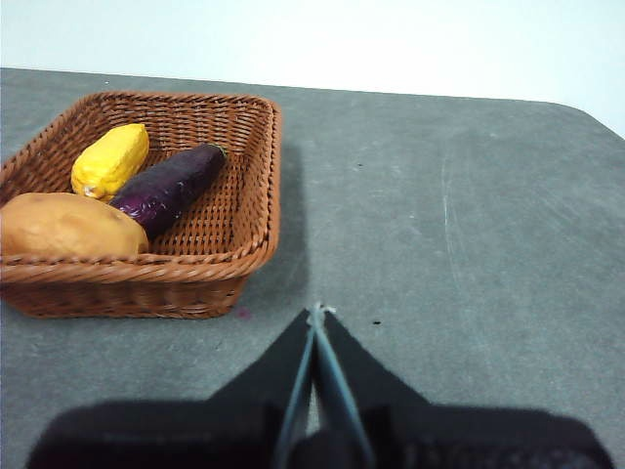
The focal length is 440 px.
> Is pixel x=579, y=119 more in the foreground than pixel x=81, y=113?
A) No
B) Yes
A)
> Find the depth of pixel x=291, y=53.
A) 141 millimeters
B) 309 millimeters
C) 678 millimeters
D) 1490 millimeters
C)
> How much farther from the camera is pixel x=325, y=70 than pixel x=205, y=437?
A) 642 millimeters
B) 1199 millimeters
A)
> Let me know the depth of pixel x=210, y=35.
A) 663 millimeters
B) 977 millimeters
A)
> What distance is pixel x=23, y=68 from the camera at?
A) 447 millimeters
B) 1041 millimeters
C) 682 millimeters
C)
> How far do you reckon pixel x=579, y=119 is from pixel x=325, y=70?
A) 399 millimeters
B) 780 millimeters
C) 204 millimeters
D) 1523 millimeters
A)
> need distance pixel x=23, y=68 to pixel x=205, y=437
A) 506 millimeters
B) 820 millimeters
B)
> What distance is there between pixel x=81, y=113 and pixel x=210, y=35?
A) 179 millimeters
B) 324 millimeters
B)
